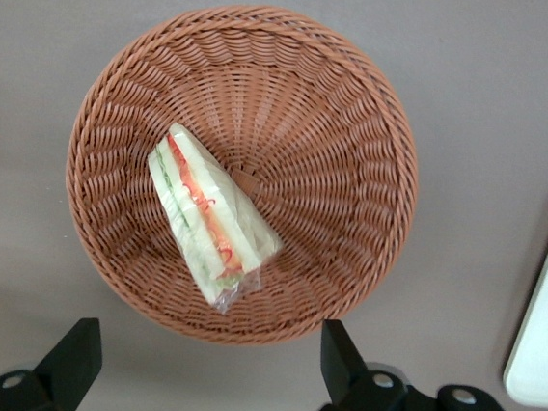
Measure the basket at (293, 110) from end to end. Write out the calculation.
True span ~ 28.7 cm
Edge pixels: (67, 175), (416, 175)
Span in the image = 416 - 67 = 349 px
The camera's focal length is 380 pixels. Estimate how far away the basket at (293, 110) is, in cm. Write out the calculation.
Distance from the camera = focal length * true span / span in the image = 380 * 28.7 / 349 = 31.2 cm
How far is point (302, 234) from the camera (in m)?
0.364
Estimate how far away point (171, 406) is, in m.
0.450
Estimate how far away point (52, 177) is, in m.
0.371
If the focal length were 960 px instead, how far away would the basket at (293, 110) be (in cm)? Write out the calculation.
Distance from the camera = focal length * true span / span in the image = 960 * 28.7 / 349 = 78.9 cm
